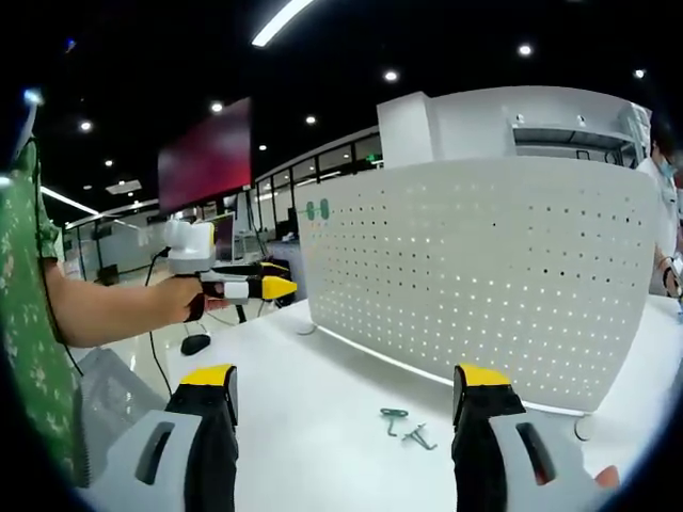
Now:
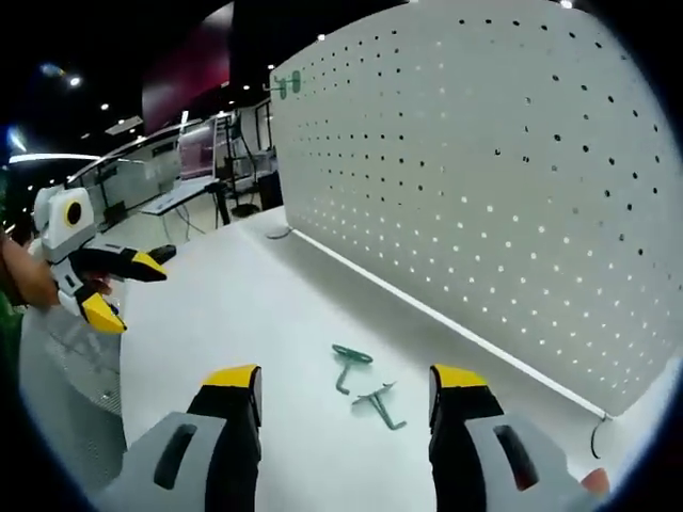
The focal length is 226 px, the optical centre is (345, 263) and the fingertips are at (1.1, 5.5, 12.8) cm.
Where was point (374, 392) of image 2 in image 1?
[413, 431]
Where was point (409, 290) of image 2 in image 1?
[424, 368]
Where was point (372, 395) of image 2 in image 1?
[413, 432]
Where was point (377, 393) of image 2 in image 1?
[415, 431]
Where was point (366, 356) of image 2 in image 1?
[403, 411]
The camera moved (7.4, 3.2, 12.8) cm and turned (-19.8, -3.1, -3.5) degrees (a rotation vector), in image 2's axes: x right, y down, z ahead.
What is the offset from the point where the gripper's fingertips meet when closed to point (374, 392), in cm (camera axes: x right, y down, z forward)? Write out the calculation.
Match in image 1: (413, 431)
Lens distortion: too large to triangulate
Estimated depth ≈ 17.6 cm
Right of the camera ≈ 2.5 cm
Down from the camera ≈ 11.4 cm
From the fingertips = (right, down, depth) - fingertips = (2.5, 11.4, 17.6) - (1.1, 5.5, 12.8) = (1.4, 5.9, 4.8) cm
If I closed now, would that point be between the fingertips? no
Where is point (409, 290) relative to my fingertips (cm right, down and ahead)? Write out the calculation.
Match in image 1: (424, 368)
Lens distortion: too large to triangulate
Estimated depth ≈ 28.6 cm
Right of the camera ≈ 8.4 cm
Down from the camera ≈ 3.5 cm
From the fingertips = (right, down, depth) - fingertips = (8.4, 3.5, 28.6) - (1.1, 5.5, 12.8) = (7.3, -2.0, 15.8) cm
If I closed now, would that point be between the fingertips? no
